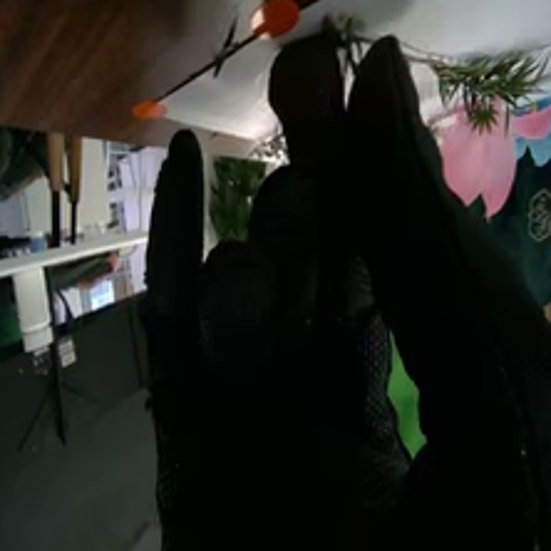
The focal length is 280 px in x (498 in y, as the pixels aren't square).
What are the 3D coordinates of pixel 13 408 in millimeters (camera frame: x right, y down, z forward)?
(-522, 149, 560)

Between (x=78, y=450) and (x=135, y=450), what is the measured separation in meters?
0.138

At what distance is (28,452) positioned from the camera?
1.888ft

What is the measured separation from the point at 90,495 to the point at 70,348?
0.200 metres

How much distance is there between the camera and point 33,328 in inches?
20.76

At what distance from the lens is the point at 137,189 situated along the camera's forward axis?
9.844 ft

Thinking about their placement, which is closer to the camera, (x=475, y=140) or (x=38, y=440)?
(x=475, y=140)

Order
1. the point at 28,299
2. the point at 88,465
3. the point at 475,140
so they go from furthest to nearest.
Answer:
the point at 88,465 → the point at 28,299 → the point at 475,140

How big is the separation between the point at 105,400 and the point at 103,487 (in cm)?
11.6

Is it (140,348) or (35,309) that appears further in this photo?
(140,348)

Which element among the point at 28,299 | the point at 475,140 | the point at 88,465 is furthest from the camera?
the point at 88,465

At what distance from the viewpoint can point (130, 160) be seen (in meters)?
3.001

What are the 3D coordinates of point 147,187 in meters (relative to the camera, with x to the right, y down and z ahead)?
(-1.345, -0.522, 2.950)

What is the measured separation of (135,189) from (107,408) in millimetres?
2655

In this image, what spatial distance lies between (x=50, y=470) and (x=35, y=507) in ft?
0.139

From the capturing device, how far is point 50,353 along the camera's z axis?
60.1 centimetres

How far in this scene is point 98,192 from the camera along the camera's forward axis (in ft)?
6.068

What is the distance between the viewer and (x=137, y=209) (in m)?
3.030

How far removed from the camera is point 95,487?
2.192 feet

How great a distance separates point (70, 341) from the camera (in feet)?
2.113

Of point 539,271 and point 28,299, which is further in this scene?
point 539,271

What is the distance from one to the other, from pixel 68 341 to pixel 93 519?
0.802 ft

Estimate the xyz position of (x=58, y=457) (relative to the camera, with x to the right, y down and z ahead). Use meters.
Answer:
(-0.475, 0.224, 0.613)
